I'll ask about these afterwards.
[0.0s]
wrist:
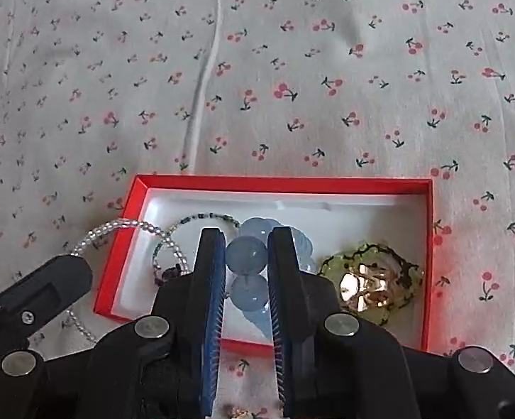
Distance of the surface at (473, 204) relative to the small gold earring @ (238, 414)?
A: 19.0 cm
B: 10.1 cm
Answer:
A
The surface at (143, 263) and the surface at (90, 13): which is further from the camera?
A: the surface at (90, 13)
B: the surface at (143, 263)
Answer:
A
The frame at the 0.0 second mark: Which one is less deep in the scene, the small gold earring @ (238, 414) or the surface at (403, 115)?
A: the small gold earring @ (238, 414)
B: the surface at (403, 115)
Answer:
A
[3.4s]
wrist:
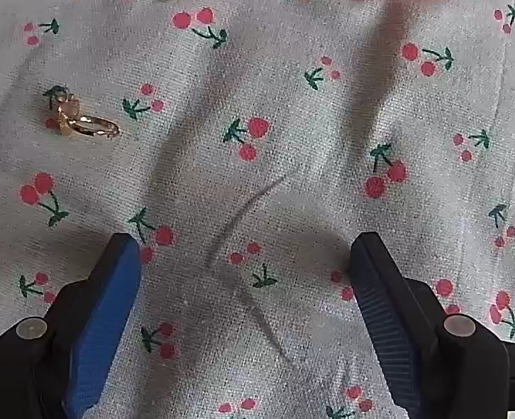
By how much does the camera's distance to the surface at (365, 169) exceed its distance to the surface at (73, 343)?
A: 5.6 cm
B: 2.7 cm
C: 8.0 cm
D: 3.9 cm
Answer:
A
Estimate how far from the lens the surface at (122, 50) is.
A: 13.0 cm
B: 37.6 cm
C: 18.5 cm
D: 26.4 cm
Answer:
A
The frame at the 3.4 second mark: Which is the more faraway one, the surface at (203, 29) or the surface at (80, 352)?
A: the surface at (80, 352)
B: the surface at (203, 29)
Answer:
B
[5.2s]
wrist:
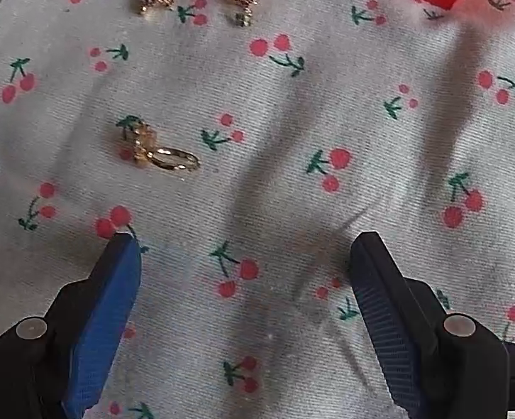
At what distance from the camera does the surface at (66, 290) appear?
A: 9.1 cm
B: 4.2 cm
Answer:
A
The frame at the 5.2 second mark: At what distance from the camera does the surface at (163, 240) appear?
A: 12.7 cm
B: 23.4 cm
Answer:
A
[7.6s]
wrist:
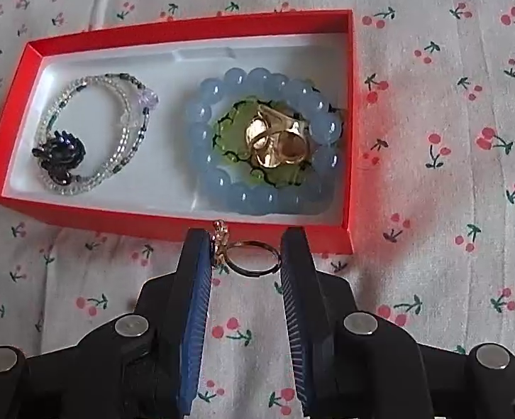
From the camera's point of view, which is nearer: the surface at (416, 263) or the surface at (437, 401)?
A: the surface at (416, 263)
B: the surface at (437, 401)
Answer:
B
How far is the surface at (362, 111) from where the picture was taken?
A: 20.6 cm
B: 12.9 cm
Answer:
A
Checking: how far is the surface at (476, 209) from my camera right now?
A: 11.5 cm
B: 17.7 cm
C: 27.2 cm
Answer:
B
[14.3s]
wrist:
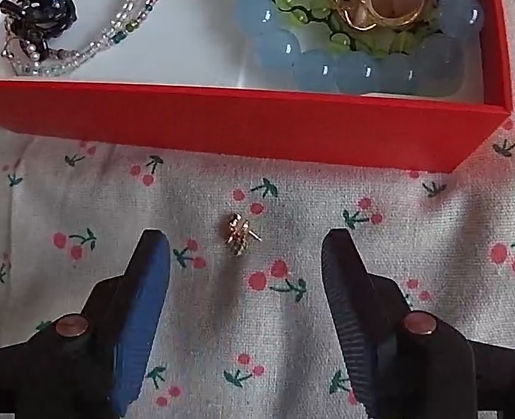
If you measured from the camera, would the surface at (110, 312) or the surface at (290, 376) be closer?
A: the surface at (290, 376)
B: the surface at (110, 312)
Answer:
B
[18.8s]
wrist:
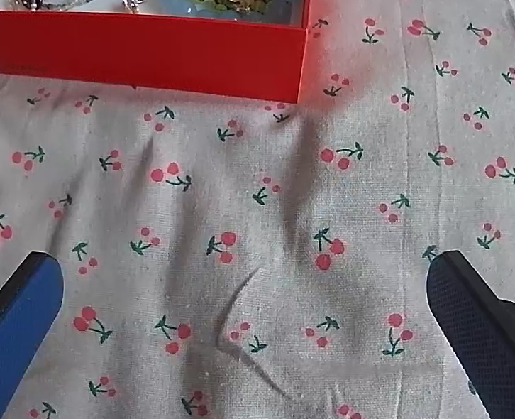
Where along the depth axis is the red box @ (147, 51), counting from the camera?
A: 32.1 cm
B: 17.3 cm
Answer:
B
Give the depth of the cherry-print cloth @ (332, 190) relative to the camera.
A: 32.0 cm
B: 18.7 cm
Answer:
B
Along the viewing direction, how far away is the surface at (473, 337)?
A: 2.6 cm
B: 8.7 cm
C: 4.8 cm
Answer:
B
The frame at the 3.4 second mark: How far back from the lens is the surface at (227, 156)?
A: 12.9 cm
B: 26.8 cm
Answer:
A
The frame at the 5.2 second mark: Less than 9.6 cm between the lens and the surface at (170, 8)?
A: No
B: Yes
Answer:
A
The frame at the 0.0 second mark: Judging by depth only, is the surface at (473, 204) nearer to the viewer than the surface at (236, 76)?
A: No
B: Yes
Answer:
B
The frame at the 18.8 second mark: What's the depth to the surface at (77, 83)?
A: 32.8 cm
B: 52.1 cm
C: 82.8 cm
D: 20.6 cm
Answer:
D
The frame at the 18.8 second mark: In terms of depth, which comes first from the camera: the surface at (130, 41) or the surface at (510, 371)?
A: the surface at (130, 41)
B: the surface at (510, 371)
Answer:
B
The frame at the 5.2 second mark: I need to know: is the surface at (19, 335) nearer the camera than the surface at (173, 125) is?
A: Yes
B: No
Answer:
A
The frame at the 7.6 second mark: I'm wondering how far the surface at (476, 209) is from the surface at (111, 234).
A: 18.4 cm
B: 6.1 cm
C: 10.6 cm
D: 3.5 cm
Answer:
A
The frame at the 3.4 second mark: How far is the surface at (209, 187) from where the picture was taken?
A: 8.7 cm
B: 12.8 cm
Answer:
B
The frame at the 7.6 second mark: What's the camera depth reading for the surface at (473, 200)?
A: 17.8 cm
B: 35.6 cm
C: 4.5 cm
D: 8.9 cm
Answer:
A
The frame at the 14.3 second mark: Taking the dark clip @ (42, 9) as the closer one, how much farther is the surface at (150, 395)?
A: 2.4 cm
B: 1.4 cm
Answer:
A
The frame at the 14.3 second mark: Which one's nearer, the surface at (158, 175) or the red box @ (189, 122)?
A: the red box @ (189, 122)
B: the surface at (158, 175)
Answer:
A
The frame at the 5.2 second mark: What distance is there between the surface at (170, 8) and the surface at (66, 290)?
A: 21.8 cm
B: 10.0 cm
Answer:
B
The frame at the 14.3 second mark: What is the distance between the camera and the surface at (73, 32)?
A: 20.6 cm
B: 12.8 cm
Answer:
B
